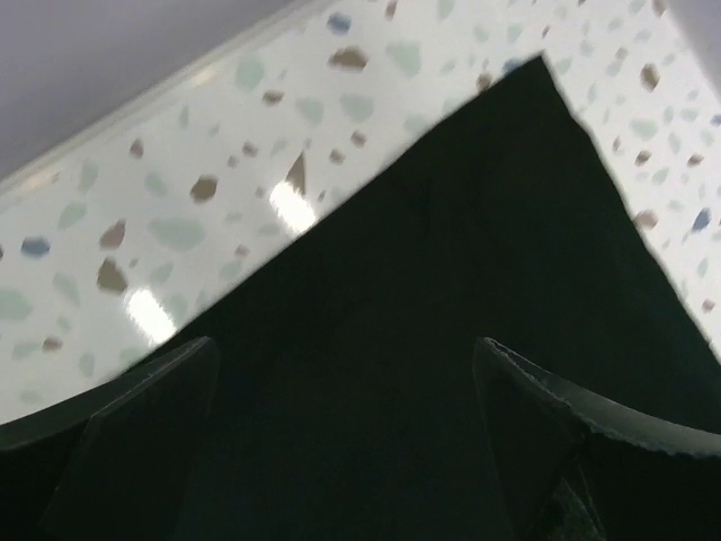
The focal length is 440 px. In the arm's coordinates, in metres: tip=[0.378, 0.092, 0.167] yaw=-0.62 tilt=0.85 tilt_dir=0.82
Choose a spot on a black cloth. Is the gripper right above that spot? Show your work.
Black cloth: at (497, 231)
Going straight down, the gripper lands at: (317, 310)
Gap right in the image ≈ 0.131 m
Gap up in the image ≈ 0.058 m
Image right, in the arm's axes = (cos(yaw), sin(yaw)) = (cos(-0.62), sin(-0.62)) = (0.814, -0.581)
Image up, in the arm's axes = (-sin(yaw), cos(yaw)) = (0.581, 0.814)
Move = gap right × image right + gap up × image up = 0.131 × (0.814, -0.581) + 0.058 × (0.581, 0.814) = (0.140, -0.029) m
New position = tip + move = (0.378, 0.092) + (0.140, -0.029) = (0.518, 0.063) m
Length of the move = √(0.140² + (-0.029)²) = 0.143 m
Lined up (within 0.02 m)? 0.143 ≥ 0.02, so no
